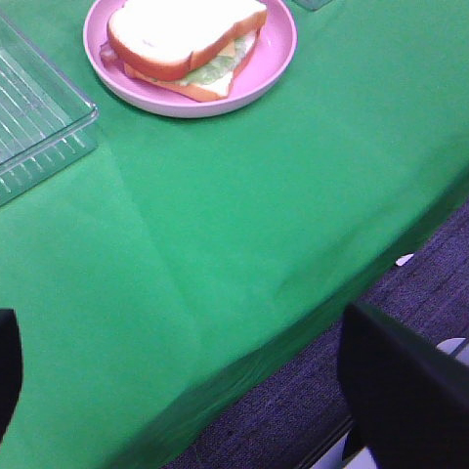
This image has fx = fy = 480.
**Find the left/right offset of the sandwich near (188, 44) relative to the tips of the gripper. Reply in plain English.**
1.4 centimeters right to line up with the sandwich near (188, 44).

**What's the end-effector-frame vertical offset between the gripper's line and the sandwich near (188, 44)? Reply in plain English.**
You need 6.0 centimeters up.

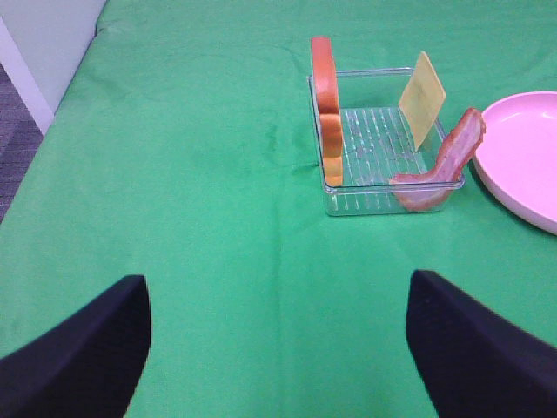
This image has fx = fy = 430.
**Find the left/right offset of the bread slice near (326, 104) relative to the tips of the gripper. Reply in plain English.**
5.0 centimeters right to line up with the bread slice near (326, 104).

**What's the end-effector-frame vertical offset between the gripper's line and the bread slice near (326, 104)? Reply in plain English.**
You need 0.6 centimeters up.

